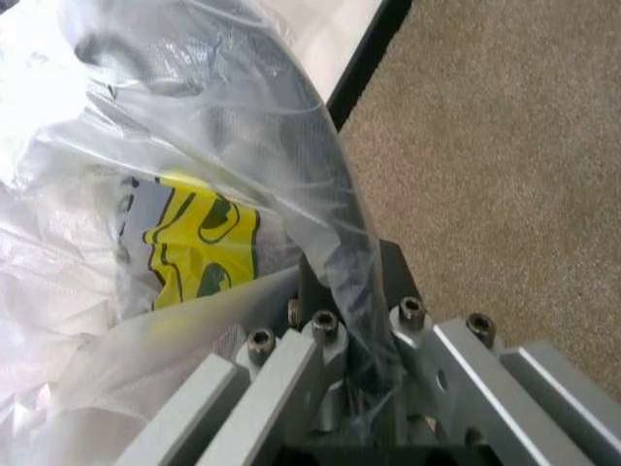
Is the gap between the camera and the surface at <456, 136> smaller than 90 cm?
yes
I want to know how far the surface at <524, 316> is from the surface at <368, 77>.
34.6 cm
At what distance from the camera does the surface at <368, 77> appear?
51.9 cm
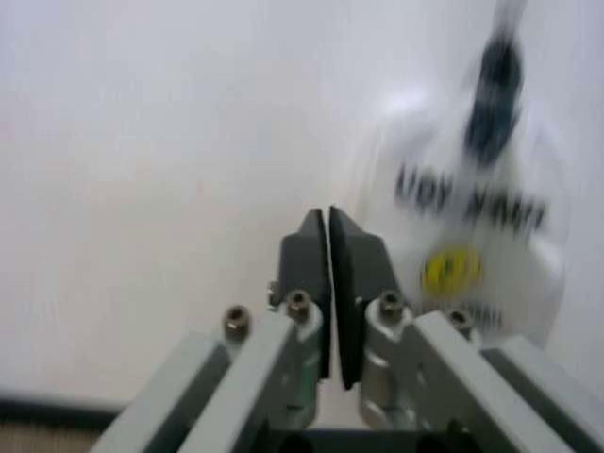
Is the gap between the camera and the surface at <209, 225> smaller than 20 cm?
no
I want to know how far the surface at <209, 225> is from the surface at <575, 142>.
57.5 cm
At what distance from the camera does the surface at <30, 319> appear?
49.0 cm
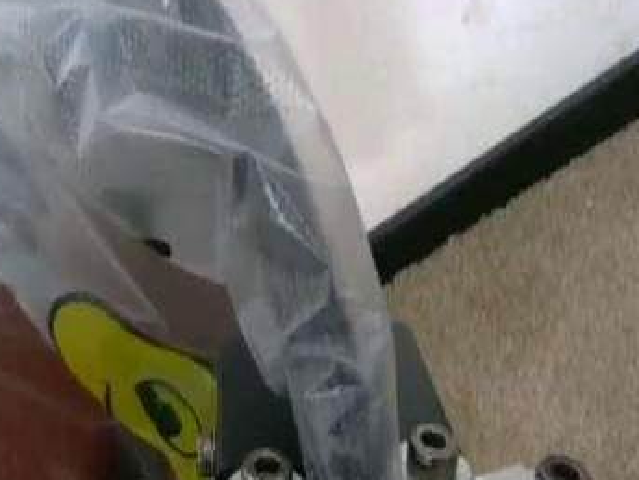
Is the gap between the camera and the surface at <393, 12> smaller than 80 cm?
yes
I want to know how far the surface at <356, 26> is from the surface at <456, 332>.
21.1 cm
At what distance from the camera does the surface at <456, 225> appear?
58.5 cm
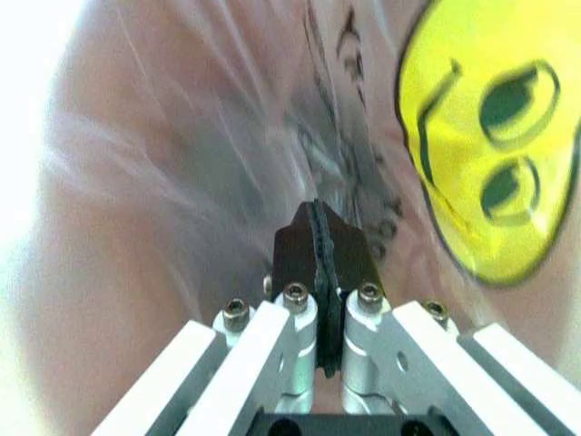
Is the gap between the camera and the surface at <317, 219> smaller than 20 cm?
yes
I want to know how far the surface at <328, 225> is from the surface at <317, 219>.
0.6 cm
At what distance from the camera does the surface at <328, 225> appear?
12.1 cm
